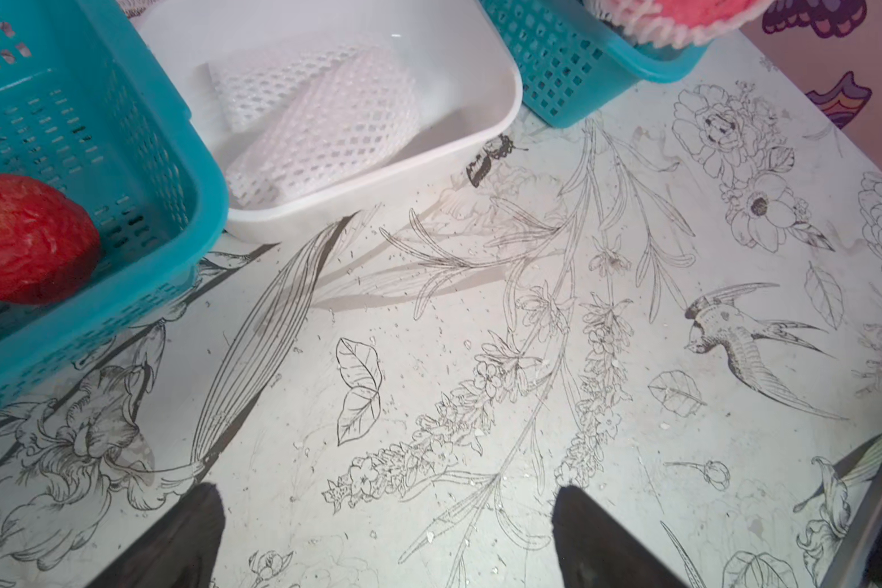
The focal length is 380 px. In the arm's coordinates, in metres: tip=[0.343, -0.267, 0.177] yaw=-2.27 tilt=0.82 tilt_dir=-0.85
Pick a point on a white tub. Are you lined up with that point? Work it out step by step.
White tub: at (509, 94)
Going straight down, the gripper lands at: (350, 461)
Offset right in the image ≈ 0.103 m
Offset up in the image ≈ 0.234 m
Image right, in the arm's axes = (cos(yaw), sin(yaw)) = (cos(-2.27), sin(-2.27)) = (-0.644, -0.765)
Image up, in the arm's axes = (-sin(yaw), cos(yaw)) = (0.765, -0.644)
Move = offset right × image right + offset up × image up = 0.103 × (-0.644, -0.765) + 0.234 × (0.765, -0.644) = (0.113, -0.229) m
Target = tip + move = (0.343, -0.267) + (0.113, -0.229) = (0.456, -0.496) m
Distance to move = √(0.113² + (-0.229)²) = 0.255 m
Lined up (within 0.02 m)? 0.255 ≥ 0.02, so no
